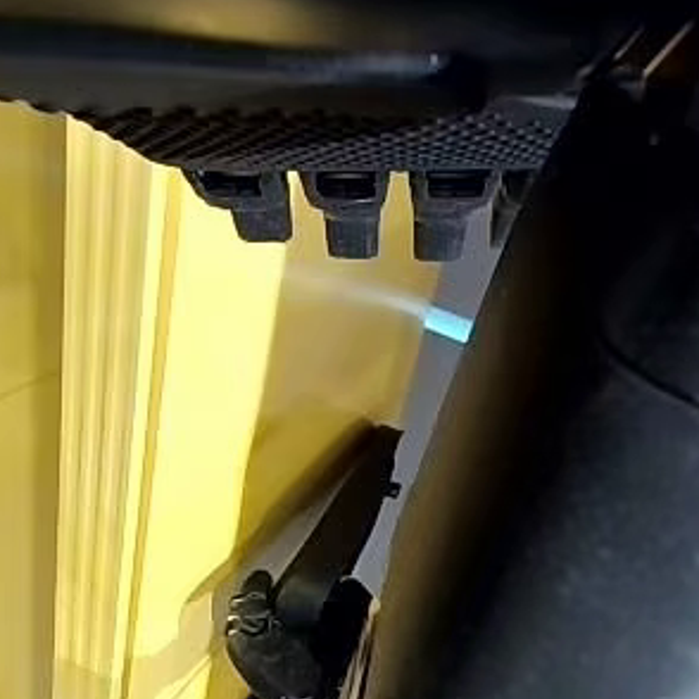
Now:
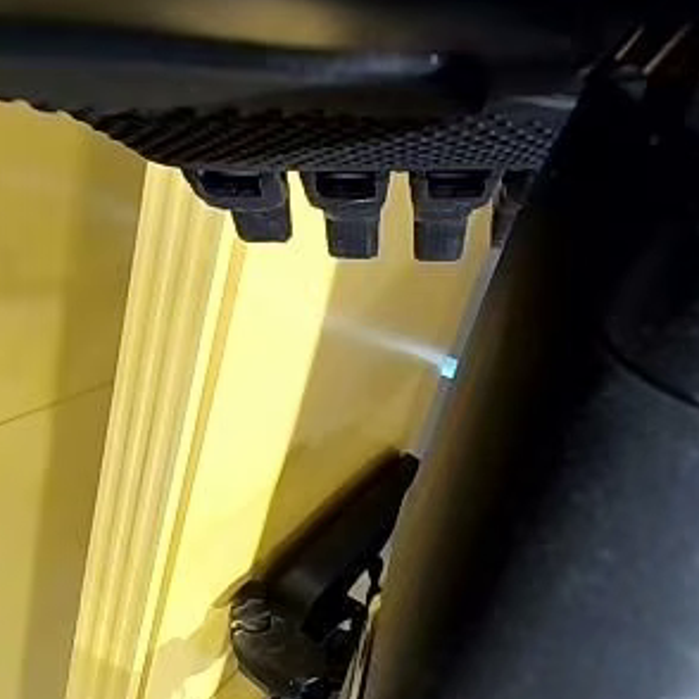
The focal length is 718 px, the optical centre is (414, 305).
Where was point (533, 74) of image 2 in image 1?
on the gripper
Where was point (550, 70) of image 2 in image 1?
on the gripper
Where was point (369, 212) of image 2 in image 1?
on the gripper
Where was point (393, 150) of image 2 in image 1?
on the gripper
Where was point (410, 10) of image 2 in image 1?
on the gripper
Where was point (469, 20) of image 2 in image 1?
on the gripper
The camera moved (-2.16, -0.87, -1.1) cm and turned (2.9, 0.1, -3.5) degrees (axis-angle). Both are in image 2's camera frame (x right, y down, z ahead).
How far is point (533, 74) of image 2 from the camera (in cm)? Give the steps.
Same point in image 1: it moves with the camera, so can't triangulate
Depth by eye: about 5.8 cm
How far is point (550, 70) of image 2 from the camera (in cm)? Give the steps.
Same point in image 1: it moves with the camera, so can't triangulate
Depth by eye: about 5.7 cm
